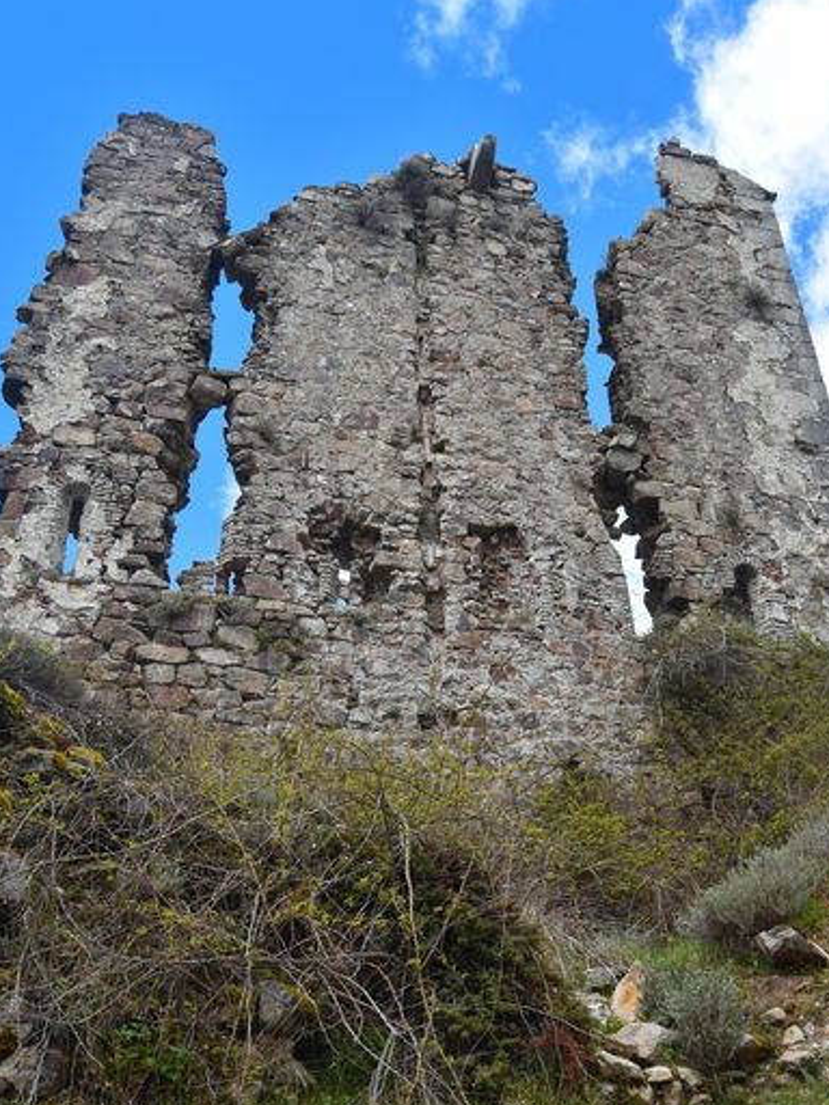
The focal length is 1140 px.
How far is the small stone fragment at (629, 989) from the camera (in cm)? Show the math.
Opposite edges: (631, 964), (625, 1024)
Physical span ≈ 27.8 cm
Span in the image = √((631 - 625)² + (1024 - 964)²) = 60 px
Distance from the camera = focal length × physical span / span in the image = 1140 × 27.8 / 60 = 528.2 cm
